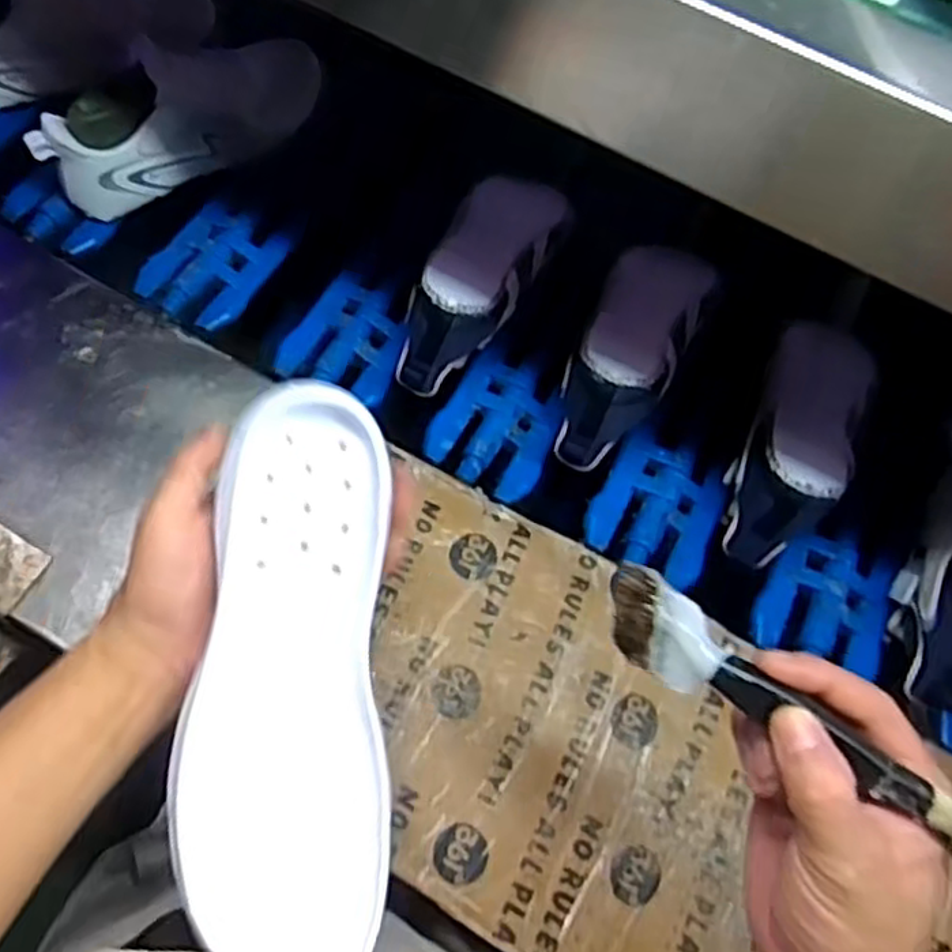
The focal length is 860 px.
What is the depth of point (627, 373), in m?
0.62
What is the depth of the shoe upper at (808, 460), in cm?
66.1
